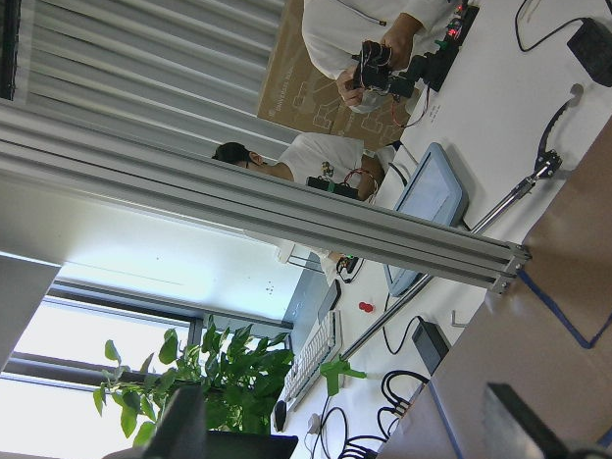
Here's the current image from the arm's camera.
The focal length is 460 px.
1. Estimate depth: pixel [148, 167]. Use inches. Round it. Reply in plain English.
About 18 inches from the camera.
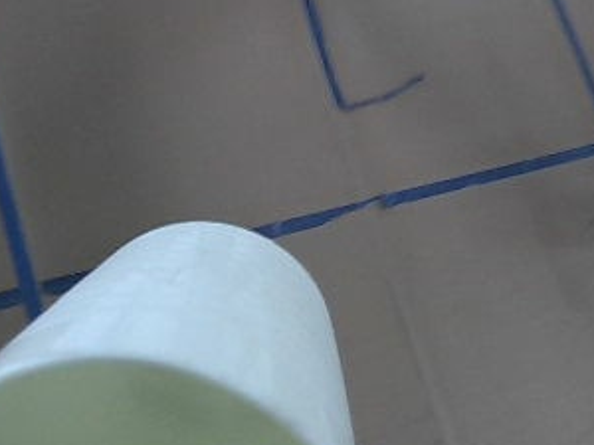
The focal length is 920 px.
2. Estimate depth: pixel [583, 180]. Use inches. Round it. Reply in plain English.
About 29 inches from the camera.
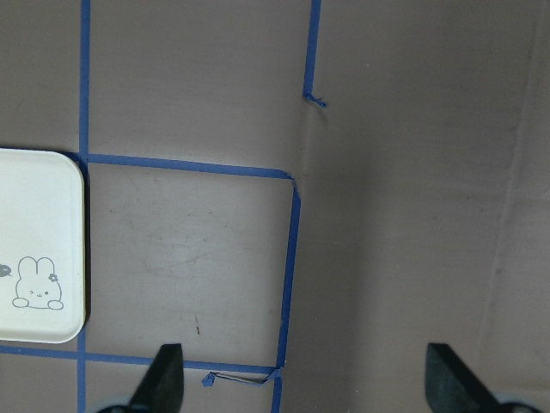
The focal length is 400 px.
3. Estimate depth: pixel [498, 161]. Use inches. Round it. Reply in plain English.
About 18 inches from the camera.
